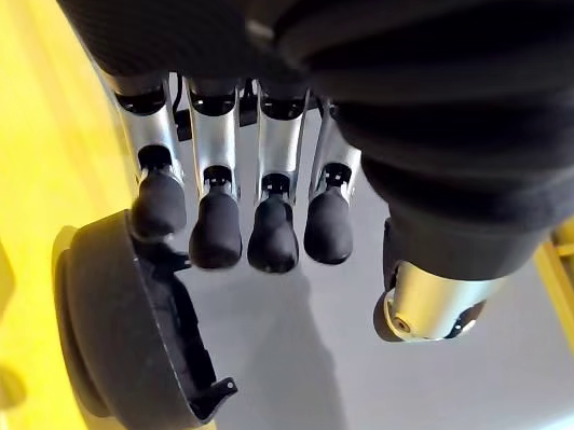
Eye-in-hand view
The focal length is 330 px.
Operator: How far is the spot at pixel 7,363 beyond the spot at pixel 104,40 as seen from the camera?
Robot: 0.036 m
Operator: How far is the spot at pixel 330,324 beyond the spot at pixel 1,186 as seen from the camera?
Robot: 0.644 m
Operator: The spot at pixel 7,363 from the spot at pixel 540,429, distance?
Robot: 1.092 m
